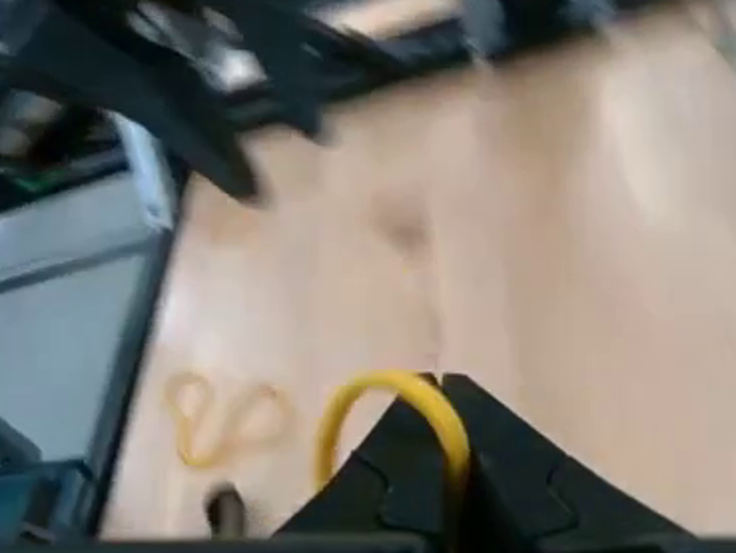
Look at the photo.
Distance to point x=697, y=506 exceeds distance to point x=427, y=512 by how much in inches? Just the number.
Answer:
9.3
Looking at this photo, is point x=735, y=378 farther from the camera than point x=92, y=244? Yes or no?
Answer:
No
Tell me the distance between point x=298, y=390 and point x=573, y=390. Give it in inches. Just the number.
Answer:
7.0
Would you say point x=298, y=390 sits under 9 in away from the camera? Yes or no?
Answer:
No
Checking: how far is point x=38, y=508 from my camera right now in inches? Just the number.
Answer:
15.8
